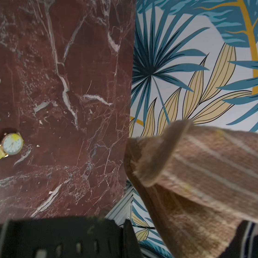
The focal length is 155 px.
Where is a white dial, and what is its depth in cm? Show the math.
Pixel: (13, 143)
Endpoints: (7, 134), (17, 153)
Size in pixels = √((17 − 7)² + (153 − 134)²) = 21 px
Actual size ≈ 3.1 cm
Depth = focal length × actual size ÷ size in pixels = 155 × 3.1 ÷ 21 = 22.9 cm
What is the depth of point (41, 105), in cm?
27.6
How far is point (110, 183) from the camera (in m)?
0.542
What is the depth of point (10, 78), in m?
0.228
